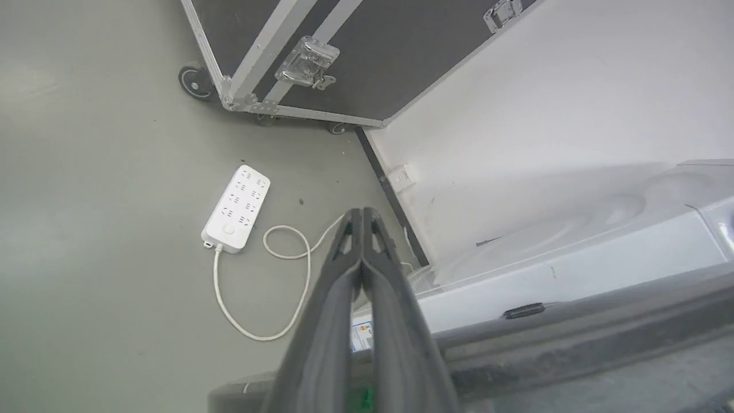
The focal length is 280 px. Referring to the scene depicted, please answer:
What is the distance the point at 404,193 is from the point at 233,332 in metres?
0.851

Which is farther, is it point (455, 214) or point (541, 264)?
point (455, 214)

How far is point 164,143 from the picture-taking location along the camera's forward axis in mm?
672

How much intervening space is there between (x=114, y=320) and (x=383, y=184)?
3.323ft

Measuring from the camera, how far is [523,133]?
0.939m

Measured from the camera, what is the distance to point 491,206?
3.354 feet

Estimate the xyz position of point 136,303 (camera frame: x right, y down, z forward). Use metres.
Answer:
(-0.418, 0.187, 0.494)

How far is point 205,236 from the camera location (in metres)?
0.622

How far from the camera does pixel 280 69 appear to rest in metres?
0.643

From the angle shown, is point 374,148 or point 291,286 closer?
point 291,286

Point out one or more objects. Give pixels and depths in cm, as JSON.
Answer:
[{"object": "wheeled black flight case", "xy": [320, 57], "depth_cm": 66.2}, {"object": "white power strip", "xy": [235, 207], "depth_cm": 69.7}]

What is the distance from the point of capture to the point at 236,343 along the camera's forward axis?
0.579 metres

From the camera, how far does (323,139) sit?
114.8cm

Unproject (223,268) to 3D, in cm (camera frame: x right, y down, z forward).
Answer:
(-32.6, 15.5, 63.5)

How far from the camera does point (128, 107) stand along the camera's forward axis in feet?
2.124

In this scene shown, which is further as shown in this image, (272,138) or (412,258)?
(412,258)

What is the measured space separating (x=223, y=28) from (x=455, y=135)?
82.3 cm

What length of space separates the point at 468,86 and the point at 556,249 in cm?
76.1
